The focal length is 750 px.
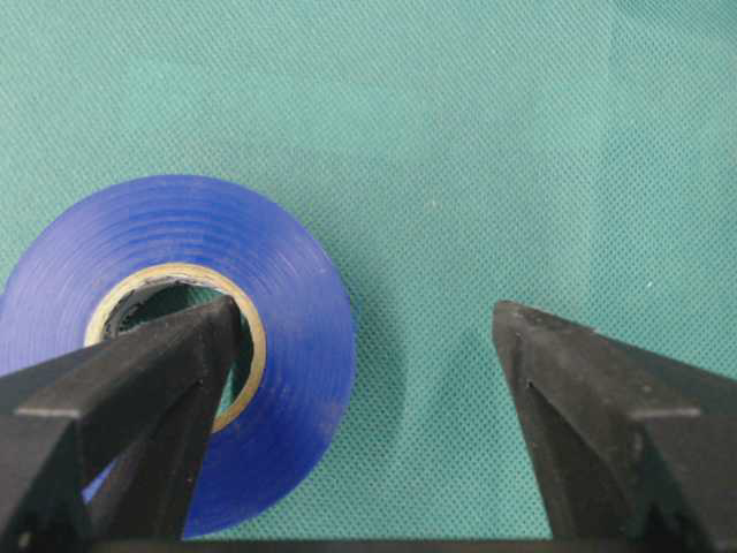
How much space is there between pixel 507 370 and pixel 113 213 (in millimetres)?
80

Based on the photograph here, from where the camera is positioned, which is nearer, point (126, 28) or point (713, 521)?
point (713, 521)

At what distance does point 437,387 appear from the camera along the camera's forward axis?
0.173 metres

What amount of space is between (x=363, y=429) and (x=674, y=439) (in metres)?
0.097

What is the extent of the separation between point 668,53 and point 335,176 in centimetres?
8.7

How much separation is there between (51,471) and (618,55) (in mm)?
158

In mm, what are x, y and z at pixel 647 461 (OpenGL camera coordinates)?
(32, -20, -85)

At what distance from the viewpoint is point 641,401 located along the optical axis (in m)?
0.090

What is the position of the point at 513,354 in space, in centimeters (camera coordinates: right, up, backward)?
(2.8, -1.2, -13.9)

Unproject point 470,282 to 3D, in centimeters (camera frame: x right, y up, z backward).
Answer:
(2.5, 0.1, -17.5)

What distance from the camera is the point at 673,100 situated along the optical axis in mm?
182

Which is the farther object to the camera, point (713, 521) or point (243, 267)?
point (243, 267)

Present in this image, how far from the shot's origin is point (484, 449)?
173 millimetres

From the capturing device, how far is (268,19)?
0.173m

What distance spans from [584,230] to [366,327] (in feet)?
0.187

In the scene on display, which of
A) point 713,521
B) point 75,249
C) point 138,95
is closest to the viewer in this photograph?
point 713,521

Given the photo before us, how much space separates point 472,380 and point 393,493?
3.2cm

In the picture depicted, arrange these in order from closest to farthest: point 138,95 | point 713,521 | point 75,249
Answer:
point 713,521, point 75,249, point 138,95

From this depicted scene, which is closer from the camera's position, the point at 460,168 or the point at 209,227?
the point at 209,227

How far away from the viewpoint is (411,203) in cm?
17.4

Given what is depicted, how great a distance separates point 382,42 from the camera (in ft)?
0.574

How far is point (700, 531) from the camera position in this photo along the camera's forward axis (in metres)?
0.078

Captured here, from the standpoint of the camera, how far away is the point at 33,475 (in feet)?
0.256
